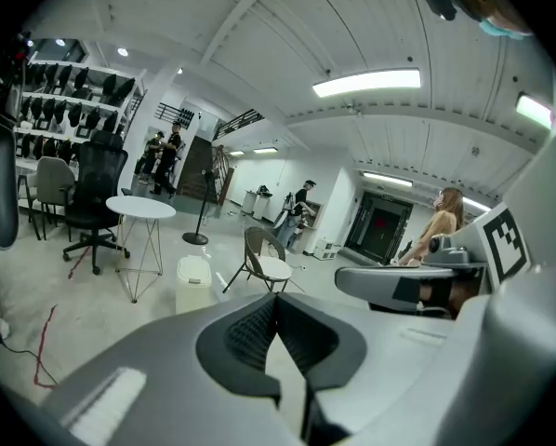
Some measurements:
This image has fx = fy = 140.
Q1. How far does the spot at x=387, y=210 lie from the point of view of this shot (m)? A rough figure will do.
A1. 4.29 meters

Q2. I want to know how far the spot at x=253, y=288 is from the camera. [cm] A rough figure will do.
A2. 148 centimeters

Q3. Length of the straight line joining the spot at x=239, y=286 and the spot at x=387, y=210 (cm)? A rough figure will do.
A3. 531 centimeters

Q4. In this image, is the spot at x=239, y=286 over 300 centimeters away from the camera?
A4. no

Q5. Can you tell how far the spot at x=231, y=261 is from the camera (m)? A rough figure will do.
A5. 1.88 meters

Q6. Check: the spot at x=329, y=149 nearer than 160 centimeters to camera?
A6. no

